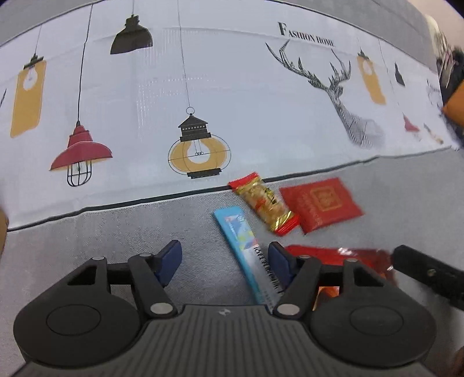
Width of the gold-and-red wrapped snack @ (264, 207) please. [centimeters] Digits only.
2.5
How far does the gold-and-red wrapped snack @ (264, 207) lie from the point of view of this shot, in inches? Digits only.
7.5
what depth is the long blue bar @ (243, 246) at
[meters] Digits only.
0.164
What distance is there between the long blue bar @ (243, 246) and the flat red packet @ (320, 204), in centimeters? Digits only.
9.2
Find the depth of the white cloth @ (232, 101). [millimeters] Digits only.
245
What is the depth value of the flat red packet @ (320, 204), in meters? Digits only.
0.200
